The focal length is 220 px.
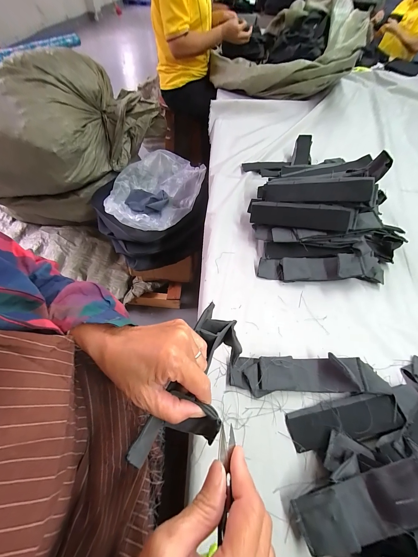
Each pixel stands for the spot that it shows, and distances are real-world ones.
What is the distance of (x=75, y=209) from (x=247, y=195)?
94.7 cm

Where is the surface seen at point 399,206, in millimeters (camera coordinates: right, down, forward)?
(501, -189, 588)

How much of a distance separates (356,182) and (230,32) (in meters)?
1.243

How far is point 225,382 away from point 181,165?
947mm

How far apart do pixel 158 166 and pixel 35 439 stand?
1.060 metres

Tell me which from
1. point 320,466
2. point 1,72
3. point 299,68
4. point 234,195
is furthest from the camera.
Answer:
point 299,68

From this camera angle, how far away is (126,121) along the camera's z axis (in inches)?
39.43

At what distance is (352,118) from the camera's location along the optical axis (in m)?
0.916

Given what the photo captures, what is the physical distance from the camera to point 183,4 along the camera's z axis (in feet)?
3.054

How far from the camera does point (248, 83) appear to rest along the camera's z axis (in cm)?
99.2

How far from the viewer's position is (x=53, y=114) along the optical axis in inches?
31.79

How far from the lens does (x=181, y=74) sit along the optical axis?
1161 millimetres

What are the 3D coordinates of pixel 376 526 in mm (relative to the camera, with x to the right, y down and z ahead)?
(168, 249, 224)

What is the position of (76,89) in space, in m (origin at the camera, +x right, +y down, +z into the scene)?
(-0.524, -0.749, 0.885)

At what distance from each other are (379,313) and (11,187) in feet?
4.248

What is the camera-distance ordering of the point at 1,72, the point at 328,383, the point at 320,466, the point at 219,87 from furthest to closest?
the point at 219,87
the point at 1,72
the point at 328,383
the point at 320,466

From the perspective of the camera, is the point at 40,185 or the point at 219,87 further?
the point at 219,87

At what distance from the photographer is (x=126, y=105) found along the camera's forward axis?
0.902 meters

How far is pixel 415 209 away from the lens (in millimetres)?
620

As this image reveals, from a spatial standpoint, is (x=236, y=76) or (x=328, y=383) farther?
(x=236, y=76)

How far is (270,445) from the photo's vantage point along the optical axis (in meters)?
0.295

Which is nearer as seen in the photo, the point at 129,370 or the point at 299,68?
the point at 129,370

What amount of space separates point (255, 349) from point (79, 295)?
10.63 inches
